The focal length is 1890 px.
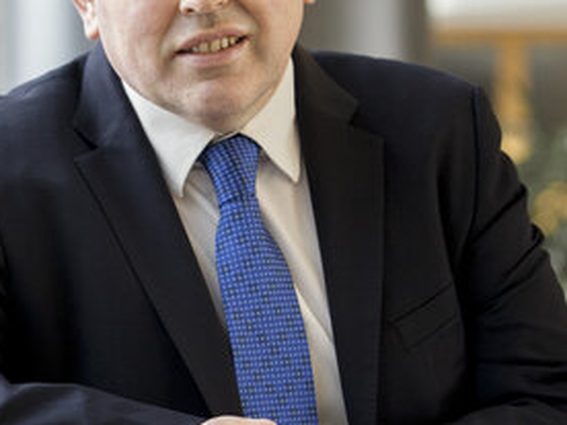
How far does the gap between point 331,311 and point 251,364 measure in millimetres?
95

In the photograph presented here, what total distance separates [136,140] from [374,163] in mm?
234

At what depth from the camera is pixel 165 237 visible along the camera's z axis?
176cm

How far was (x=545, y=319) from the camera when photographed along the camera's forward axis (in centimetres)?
181

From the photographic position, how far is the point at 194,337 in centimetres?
169

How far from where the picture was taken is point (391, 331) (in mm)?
1758

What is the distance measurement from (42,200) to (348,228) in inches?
11.5

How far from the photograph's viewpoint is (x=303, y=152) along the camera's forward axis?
188cm

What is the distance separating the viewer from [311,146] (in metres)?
1.87

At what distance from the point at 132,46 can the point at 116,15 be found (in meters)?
0.03

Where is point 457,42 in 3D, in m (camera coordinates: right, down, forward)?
(0.98, -0.97, 10.77)

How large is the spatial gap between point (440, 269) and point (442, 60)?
912 centimetres

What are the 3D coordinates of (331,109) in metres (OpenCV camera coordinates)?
(0.05, -0.10, 1.90)

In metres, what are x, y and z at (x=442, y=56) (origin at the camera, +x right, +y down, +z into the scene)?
(0.90, -0.88, 10.73)

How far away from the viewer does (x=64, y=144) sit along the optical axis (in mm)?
1837

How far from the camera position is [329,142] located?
1866mm

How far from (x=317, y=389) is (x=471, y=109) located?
352 mm

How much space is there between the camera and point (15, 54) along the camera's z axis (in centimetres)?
349
